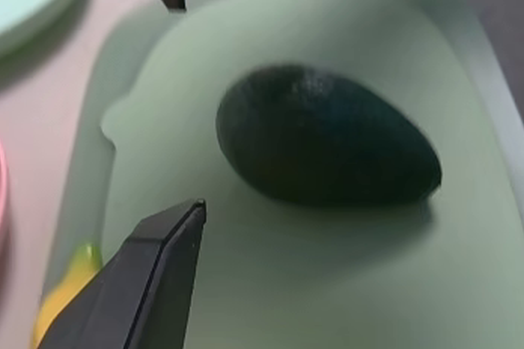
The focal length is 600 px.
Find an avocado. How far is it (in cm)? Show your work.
Location: (307, 134)
Edge pixels: (217, 136), (423, 136)
Size in the image = 423 - 217 = 206 px
Physical size ≈ 8.4 cm
Depth = focal length · physical size / size in the image = 600 · 8.4 / 206 = 24.5 cm
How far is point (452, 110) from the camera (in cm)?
30.1
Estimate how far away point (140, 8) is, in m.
0.36
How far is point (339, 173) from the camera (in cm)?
23.7
